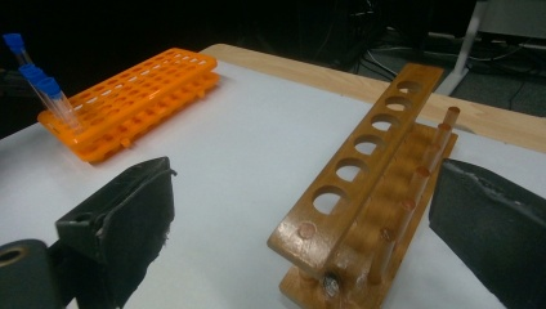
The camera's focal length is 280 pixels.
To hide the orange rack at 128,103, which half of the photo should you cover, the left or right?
left
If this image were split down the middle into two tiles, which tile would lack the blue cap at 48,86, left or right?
right
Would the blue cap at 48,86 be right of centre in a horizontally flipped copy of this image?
yes
